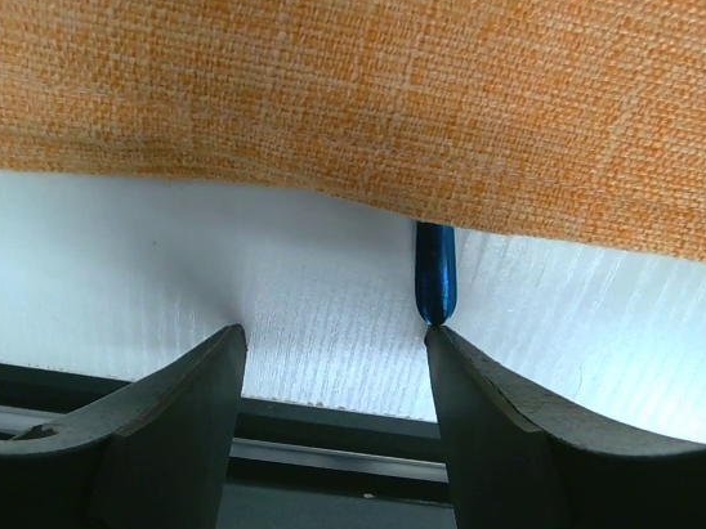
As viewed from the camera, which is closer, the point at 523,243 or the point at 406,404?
the point at 523,243

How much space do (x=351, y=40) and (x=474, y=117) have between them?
0.100 feet

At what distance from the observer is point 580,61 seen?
0.104m

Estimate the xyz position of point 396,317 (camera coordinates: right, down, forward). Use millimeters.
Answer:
(12, 15, 143)

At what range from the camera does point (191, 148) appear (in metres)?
0.118

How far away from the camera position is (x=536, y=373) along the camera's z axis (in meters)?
0.152

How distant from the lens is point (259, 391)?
15.7 cm

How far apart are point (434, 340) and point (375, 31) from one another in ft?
0.266

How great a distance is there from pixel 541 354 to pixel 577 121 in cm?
6.9

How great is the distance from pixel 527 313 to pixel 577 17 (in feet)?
0.245

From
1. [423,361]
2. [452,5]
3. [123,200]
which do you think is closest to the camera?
[452,5]

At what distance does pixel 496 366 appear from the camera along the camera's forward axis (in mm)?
109

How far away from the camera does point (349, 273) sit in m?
0.137

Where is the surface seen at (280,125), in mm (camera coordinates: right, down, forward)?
(-16, -30, 110)

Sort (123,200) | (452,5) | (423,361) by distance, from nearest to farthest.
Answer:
1. (452,5)
2. (123,200)
3. (423,361)

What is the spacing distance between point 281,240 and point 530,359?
3.18 inches

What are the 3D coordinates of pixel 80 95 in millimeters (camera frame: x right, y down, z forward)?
(-60, -37, 109)

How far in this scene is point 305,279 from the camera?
0.138 m

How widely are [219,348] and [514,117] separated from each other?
3.35 inches

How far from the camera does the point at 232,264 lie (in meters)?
0.136

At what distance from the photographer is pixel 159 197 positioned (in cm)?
12.8

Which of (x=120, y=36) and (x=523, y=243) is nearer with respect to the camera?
(x=120, y=36)

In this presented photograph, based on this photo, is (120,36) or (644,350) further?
(644,350)
